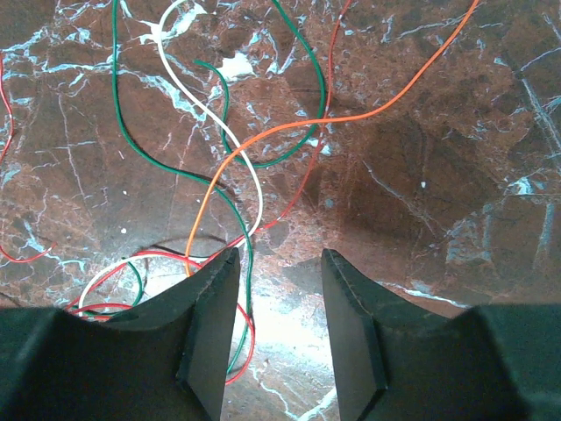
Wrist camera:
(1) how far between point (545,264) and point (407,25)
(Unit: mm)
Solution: 150 millimeters
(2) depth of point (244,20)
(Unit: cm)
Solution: 19.1 centimeters
